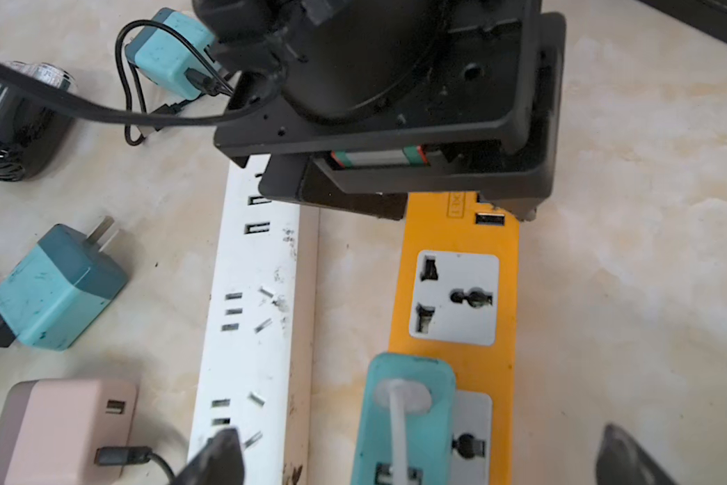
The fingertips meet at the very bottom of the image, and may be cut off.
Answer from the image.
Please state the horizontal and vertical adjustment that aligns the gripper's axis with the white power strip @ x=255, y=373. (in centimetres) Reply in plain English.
Aligning the claw with the white power strip @ x=255, y=373 in gripper coordinates takes 6.9 cm to the left and 6.0 cm down.
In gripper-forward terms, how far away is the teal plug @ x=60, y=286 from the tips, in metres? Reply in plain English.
The along-axis distance from the fingertips to the teal plug @ x=60, y=286 works out to 0.119 m.
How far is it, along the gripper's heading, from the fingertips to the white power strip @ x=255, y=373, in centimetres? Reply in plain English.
Ignoring sideways offset, the white power strip @ x=255, y=373 is ahead of the fingertips along the approach axis by 7.9 cm.
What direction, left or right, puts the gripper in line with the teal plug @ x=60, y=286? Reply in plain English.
To bring the tool in line with the teal plug @ x=60, y=286, nudge it left.
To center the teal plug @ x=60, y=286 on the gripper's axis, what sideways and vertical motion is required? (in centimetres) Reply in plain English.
The in-plane displacement from the gripper axis to the teal plug @ x=60, y=286 amounts to 17.4 cm to the left and 4.9 cm down.
